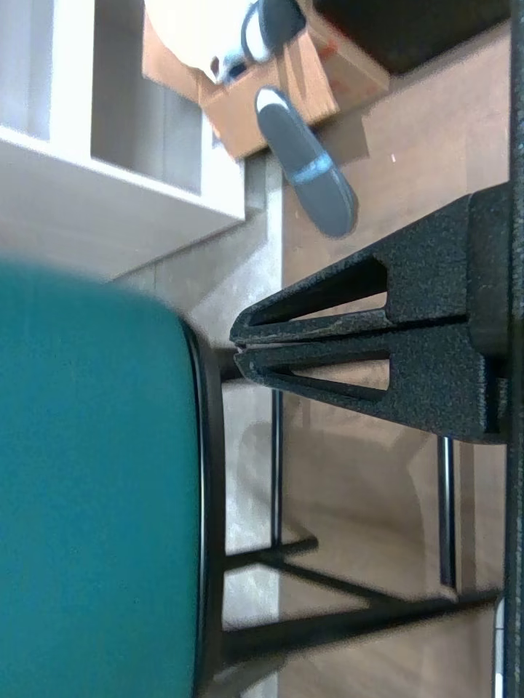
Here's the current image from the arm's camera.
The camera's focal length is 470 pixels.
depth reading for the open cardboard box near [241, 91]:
89.1cm.
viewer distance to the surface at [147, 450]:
29.9cm.
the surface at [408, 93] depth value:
87.6cm.
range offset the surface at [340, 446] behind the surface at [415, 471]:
12.1cm.
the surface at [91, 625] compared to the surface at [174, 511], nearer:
The surface at [91, 625].
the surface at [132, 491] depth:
28.5cm.
